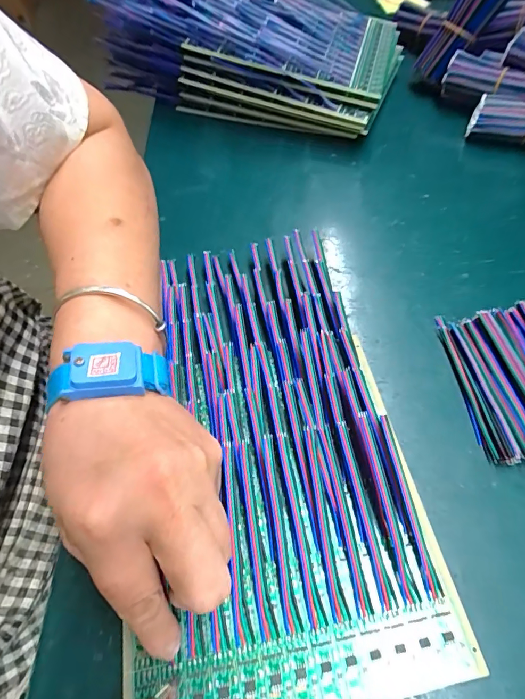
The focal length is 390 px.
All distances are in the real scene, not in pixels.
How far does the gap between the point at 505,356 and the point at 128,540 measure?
24.3 centimetres

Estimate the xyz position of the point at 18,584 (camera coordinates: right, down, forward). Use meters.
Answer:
(-0.141, 0.137, 0.222)

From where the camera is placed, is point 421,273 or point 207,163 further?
point 207,163

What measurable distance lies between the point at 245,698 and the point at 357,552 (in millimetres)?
83

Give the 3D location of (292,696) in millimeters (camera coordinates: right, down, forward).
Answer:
(14, 158, 170)

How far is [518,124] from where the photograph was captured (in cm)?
39.3

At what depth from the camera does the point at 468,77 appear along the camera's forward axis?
0.441 m

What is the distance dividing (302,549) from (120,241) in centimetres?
21.0

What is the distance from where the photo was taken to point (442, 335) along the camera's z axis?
276 millimetres

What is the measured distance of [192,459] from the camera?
0.165 meters

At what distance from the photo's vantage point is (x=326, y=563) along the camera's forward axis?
0.199 m

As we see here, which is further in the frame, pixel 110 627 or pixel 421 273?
pixel 421 273

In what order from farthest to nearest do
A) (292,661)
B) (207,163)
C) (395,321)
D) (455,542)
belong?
(207,163) → (395,321) → (455,542) → (292,661)

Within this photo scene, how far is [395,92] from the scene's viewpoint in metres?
0.492

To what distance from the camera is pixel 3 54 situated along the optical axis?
204 mm

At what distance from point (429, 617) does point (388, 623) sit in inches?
0.80

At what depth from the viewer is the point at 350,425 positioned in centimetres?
22.8

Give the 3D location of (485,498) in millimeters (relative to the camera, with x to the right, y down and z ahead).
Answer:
(127, 85, 214)

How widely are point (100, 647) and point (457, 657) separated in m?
0.169

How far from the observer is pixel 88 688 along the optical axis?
17.6cm

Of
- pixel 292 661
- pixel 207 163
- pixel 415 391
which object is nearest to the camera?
pixel 292 661

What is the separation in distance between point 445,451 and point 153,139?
1.334 feet

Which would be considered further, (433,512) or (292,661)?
(433,512)
